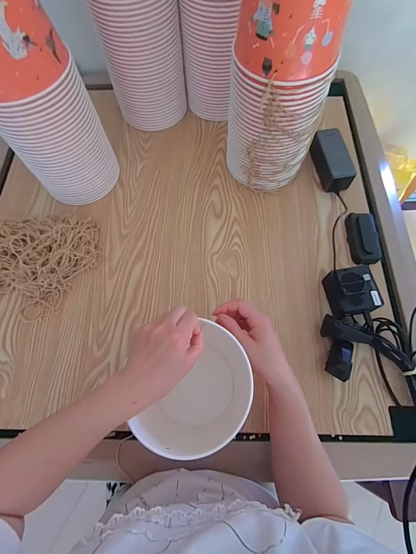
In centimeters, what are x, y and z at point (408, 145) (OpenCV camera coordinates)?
(78.1, -51.2, 109.0)

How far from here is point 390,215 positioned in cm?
58.3

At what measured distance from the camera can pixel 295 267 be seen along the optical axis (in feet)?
1.776

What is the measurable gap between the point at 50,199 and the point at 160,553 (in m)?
0.633

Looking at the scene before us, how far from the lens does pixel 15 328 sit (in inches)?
20.05

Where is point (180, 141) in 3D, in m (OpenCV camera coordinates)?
(-0.065, -0.320, 0.664)

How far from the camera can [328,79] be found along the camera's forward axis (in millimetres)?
421

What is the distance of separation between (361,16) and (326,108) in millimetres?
281

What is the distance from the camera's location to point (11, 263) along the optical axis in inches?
20.42

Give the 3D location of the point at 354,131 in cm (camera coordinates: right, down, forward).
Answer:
(34.3, -34.1, 65.7)

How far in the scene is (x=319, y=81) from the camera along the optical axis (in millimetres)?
415

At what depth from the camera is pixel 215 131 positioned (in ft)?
2.217

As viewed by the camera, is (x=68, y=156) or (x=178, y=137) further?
(x=178, y=137)

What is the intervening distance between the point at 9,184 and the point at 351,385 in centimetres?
80.8

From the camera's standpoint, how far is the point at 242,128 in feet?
1.650

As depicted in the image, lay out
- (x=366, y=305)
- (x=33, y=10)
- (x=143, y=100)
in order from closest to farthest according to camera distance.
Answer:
(x=33, y=10) → (x=366, y=305) → (x=143, y=100)

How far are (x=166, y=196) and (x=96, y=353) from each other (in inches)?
13.66

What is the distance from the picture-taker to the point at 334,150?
1.887ft

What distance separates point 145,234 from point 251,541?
0.490 meters

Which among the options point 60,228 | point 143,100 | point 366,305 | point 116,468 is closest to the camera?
point 116,468

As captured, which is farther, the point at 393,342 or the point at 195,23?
the point at 195,23

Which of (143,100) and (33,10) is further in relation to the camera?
(143,100)

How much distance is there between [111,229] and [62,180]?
126 mm
